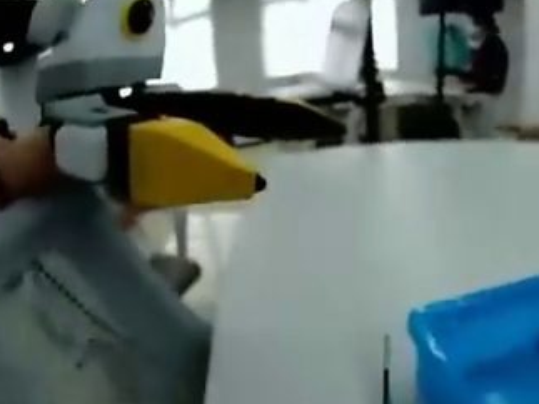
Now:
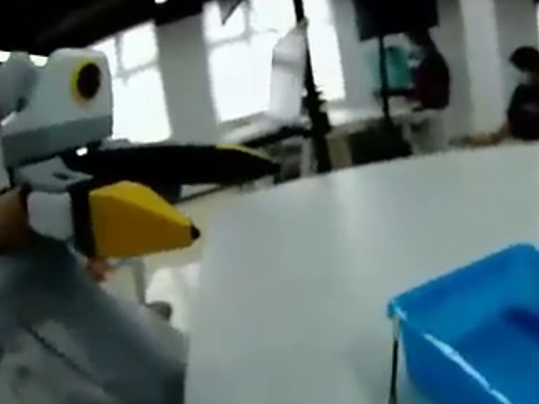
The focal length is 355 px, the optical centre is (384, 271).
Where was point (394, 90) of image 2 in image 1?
[450, 70]
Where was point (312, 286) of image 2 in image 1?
[351, 266]
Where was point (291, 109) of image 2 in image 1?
[345, 74]
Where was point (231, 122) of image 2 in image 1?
[281, 79]
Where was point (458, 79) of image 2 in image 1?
[514, 67]
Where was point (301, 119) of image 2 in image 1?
[356, 85]
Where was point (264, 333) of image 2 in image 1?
[295, 310]
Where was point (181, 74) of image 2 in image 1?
[233, 26]
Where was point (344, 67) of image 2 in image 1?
[400, 39]
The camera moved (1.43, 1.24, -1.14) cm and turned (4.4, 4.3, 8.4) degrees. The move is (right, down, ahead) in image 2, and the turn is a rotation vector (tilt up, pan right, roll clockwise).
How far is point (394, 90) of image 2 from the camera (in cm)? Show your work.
Match in image 1: (450, 70)
Lens distortion: too large to triangulate
Depth by eye ≈ 164.4 cm
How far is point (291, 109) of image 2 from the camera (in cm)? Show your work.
Match in image 1: (345, 74)
Lens distortion: too large to triangulate
Depth by eye ≈ 73.8 cm
